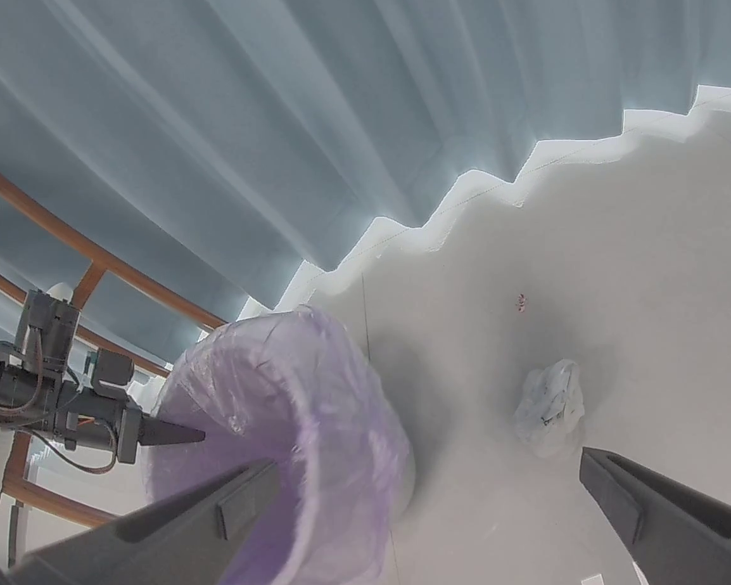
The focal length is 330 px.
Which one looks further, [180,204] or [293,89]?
[180,204]

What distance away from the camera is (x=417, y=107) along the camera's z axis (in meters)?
0.527

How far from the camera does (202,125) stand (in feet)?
1.481

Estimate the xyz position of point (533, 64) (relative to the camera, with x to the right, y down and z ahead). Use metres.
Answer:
(0.270, -0.399, 0.447)

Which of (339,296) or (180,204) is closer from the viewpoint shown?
(180,204)

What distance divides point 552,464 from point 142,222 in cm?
86.1

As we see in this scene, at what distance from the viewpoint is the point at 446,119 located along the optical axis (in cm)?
55.2

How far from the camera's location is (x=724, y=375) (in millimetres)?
234

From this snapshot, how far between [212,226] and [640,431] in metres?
0.774

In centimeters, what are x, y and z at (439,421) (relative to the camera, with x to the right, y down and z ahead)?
(10.0, 18.2, 43.2)

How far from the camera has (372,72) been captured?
0.451 meters

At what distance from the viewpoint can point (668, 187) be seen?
0.397 meters

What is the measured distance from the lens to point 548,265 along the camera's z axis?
464 millimetres

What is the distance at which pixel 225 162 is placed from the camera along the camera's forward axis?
0.493 m

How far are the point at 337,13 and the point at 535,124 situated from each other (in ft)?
1.323

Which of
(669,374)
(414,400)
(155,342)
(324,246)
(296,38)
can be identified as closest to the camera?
(669,374)

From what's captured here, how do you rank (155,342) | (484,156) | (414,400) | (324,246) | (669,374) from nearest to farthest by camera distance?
(669,374) → (414,400) → (484,156) → (324,246) → (155,342)

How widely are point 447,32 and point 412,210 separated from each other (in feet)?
1.004

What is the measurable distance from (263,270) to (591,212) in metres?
0.674

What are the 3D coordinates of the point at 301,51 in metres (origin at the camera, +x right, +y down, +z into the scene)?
(-0.096, -0.314, 0.380)

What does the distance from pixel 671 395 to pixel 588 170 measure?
443 mm

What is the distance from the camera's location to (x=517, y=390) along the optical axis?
0.392 metres

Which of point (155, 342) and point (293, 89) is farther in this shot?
point (155, 342)
